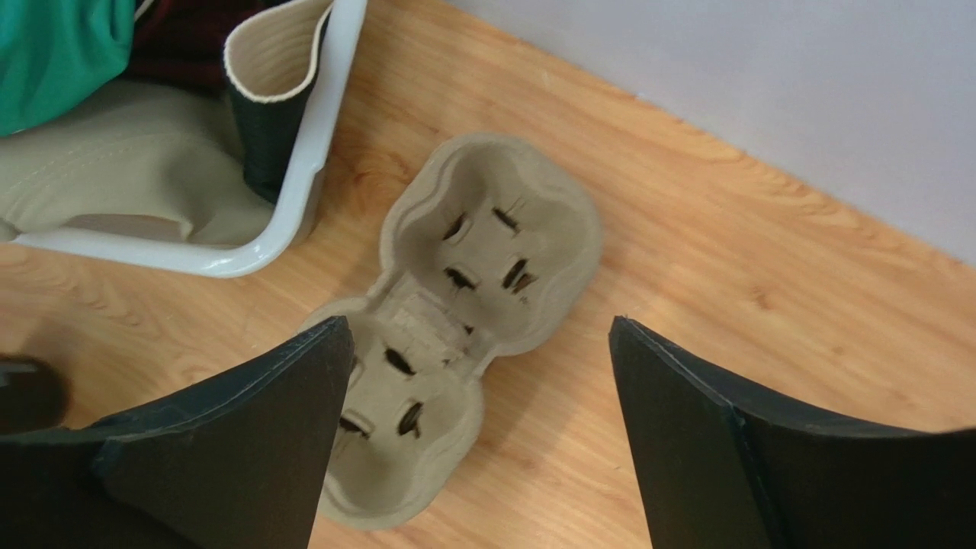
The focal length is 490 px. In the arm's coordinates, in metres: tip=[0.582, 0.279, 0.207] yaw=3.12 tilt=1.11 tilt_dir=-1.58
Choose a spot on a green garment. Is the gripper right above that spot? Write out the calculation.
Green garment: pixel (65, 36)
Going straight down, the gripper lands at: (486, 353)
Offset right in the picture ≈ -0.167 m
Offset up in the picture ≈ 0.119 m
Picture right, in the arm's axes = (cos(yaw), sin(yaw)) = (cos(3.12), sin(3.12)) = (-1.000, 0.022)
Picture up, in the arm's axes = (-sin(yaw), cos(yaw)) = (-0.022, -1.000)
Move = offset right · picture right + offset up · picture up = -0.167 · (-1.000, 0.022) + 0.119 · (-0.022, -1.000) = (0.164, -0.123) m
Goal = tip + move = (0.582, 0.279) + (0.164, -0.123) = (0.746, 0.156) m
Distance to move = √(0.164² + (-0.123)²) = 0.205 m
Lined up (within 0.02 m)? 0.205 ≥ 0.02, so no
